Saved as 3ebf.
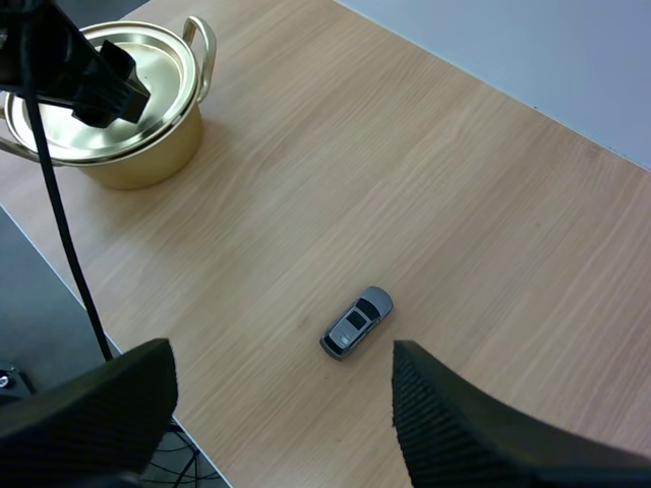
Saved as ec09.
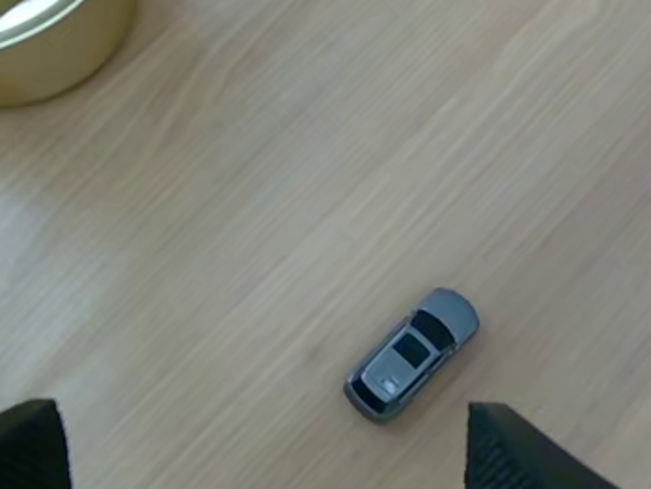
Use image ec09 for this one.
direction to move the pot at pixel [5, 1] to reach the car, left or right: right
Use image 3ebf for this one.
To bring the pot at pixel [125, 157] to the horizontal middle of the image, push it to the right.
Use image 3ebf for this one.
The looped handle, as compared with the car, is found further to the left in the image.
